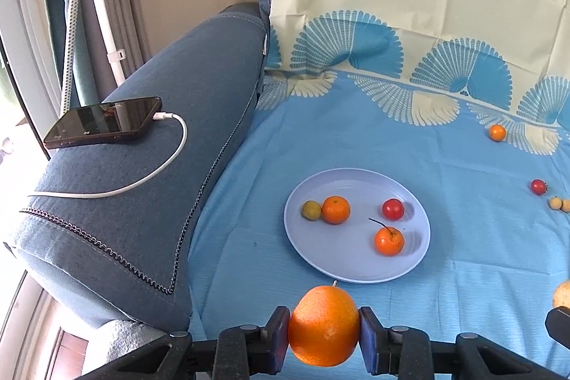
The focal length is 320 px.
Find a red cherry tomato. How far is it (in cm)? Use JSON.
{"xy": [393, 208], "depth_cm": 43.5}
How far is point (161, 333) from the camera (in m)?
0.287
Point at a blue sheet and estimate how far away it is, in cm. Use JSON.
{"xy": [462, 157], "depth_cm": 55.5}
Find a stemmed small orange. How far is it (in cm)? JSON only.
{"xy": [389, 240], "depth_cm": 39.1}
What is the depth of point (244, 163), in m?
0.485
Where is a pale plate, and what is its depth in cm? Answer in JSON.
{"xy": [319, 264], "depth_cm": 38.8}
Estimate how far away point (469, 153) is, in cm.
56.4
